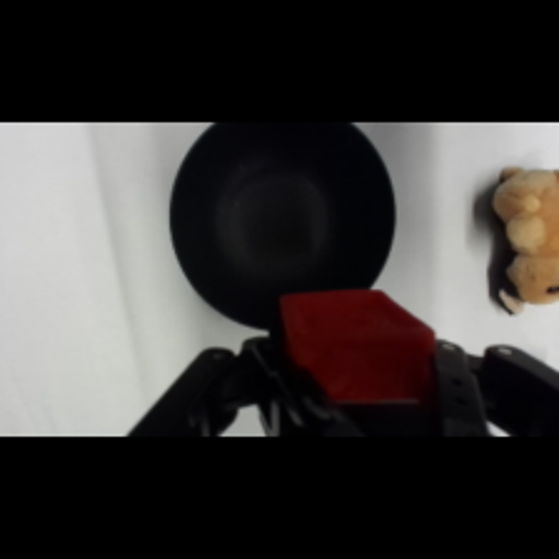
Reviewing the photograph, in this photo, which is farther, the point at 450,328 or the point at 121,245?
the point at 450,328

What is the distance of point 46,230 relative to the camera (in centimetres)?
28.1

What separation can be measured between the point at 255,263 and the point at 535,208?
241 millimetres

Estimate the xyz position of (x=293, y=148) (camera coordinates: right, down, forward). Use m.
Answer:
(0.011, -0.116, 0.259)

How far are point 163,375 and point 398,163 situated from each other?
316mm

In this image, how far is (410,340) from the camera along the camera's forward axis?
10.5 centimetres

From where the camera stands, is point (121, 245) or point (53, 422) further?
point (53, 422)

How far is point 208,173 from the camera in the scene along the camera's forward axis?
0.241 meters

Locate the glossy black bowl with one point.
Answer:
[283,215]

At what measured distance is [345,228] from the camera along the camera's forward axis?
275 mm

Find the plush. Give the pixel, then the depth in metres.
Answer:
[527,240], 0.253 metres

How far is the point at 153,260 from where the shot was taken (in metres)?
0.291

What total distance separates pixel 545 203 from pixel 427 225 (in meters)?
0.089

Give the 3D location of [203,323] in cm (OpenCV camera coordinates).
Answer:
(-7.8, 4.0, 30.5)

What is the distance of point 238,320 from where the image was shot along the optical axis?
242 mm

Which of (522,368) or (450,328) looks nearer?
(522,368)

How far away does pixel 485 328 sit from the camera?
1.064 feet

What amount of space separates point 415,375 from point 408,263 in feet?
0.726

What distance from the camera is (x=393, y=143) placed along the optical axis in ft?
0.934

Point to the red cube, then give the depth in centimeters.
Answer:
[355,345], 10.3 centimeters
